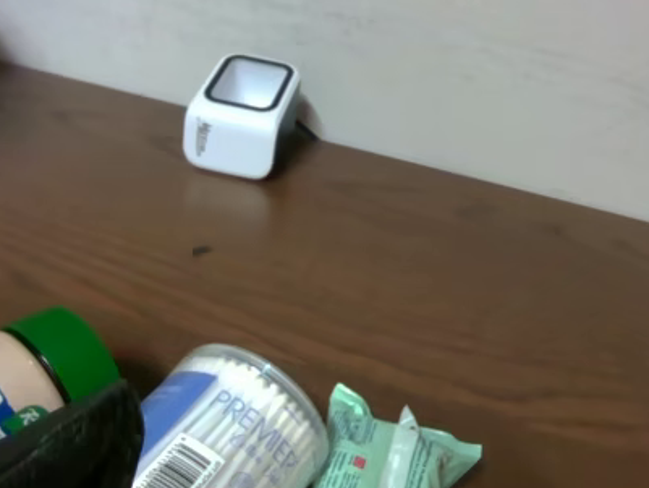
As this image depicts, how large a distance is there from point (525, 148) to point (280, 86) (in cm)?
27.7

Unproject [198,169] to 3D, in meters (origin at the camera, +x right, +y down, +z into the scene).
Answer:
(-0.121, -0.073, 0.532)

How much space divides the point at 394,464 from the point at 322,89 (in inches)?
18.25

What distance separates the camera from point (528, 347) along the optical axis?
14.36 inches

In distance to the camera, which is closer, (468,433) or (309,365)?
(468,433)

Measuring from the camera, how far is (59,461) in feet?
0.26

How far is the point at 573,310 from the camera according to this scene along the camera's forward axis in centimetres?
40.8

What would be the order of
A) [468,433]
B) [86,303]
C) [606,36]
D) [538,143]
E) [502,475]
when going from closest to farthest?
[502,475] < [468,433] < [86,303] < [606,36] < [538,143]

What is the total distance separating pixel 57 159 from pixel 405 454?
0.43 m

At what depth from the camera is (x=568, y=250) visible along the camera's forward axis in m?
0.49

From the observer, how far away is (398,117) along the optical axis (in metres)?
0.60

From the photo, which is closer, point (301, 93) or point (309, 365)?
point (309, 365)

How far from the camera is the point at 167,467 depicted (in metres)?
0.19

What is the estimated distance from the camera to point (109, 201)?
46.4 cm

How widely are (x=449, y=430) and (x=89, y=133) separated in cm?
46.7

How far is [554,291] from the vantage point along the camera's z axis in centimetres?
42.9

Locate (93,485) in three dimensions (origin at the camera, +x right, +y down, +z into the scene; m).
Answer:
(-0.037, 0.039, 0.090)

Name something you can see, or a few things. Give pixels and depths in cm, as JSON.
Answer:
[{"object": "white cube scanner", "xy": [241, 114], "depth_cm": 50.3}]
